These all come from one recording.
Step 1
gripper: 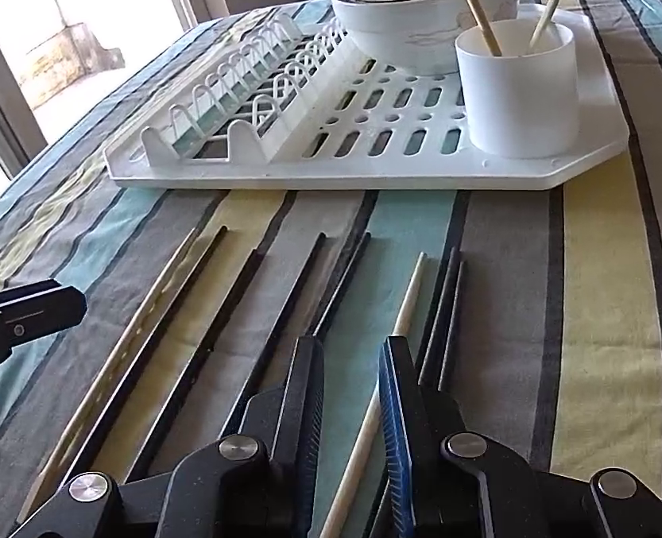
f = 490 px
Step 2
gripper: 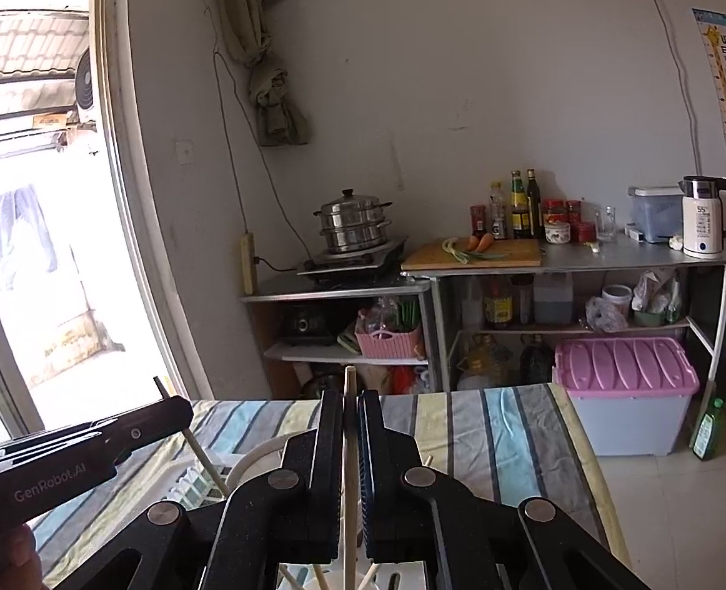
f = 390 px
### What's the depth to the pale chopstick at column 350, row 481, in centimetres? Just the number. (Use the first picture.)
16

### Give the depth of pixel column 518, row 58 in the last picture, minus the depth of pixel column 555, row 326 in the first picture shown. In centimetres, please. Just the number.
102

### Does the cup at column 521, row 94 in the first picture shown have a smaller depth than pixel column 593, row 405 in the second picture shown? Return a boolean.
true

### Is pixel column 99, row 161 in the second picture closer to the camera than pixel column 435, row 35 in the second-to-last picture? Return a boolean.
false

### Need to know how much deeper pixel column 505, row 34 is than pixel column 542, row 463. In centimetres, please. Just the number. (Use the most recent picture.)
81

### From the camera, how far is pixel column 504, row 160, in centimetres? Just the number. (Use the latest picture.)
137

